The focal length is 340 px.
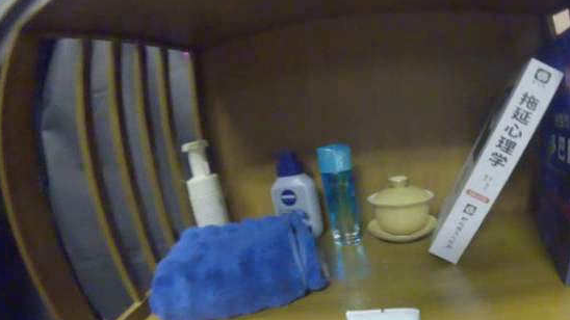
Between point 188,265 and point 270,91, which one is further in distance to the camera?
point 270,91

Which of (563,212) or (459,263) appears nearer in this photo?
(563,212)

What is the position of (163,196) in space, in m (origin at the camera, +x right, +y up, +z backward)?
(-0.158, -0.043, -0.422)

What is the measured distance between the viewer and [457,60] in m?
0.431

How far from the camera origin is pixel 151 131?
0.414m

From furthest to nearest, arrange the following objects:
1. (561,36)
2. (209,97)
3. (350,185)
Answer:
(209,97) > (350,185) > (561,36)

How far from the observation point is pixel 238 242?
32.9 cm

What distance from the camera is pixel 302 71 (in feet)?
1.631

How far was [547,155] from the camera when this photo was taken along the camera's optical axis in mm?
303

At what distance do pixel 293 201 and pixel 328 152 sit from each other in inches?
3.85

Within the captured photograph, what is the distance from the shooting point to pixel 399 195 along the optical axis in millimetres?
391

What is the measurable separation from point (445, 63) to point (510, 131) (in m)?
0.217

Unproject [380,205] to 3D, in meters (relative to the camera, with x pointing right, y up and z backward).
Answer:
(0.113, -0.061, -0.391)

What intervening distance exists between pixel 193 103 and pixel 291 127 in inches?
6.40

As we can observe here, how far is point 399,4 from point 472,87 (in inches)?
6.97

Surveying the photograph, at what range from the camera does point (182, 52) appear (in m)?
0.506

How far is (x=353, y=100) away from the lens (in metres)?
0.482
